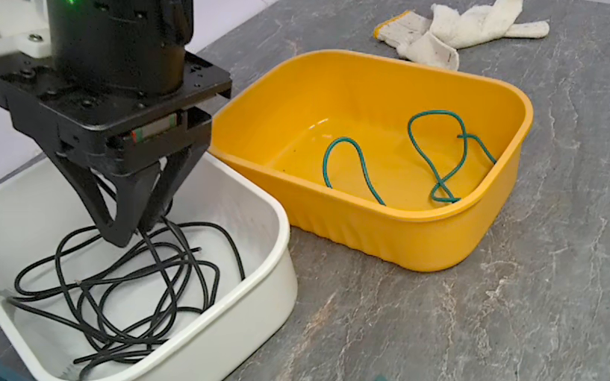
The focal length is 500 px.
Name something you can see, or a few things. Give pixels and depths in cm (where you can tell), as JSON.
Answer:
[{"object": "white tub", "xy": [191, 379], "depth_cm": 31.0}, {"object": "bare counter", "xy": [586, 350], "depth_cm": 27.5}, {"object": "yellow tub", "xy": [391, 232], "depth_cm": 33.6}, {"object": "black cables", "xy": [128, 290]}]

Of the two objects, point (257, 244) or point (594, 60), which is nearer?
point (257, 244)

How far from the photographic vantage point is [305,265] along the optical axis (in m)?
0.396

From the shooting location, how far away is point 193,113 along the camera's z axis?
1.019 ft

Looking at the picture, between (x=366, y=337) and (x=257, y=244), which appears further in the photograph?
(x=257, y=244)

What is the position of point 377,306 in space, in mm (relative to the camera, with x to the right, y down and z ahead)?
(52, 76, 348)

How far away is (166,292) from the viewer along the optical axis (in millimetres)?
399

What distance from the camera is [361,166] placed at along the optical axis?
0.465m

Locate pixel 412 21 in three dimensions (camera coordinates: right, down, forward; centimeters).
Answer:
(13.6, -18.9, 64.2)

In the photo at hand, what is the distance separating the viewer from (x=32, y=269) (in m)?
0.447

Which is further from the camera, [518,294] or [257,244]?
[257,244]

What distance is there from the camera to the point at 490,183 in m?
0.312

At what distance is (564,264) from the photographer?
12.91 inches

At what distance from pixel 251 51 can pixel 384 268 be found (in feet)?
1.352

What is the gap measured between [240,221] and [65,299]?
141mm

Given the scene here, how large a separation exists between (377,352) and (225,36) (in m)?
0.536

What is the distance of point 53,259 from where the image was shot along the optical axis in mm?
444

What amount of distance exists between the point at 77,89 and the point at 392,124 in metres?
0.284
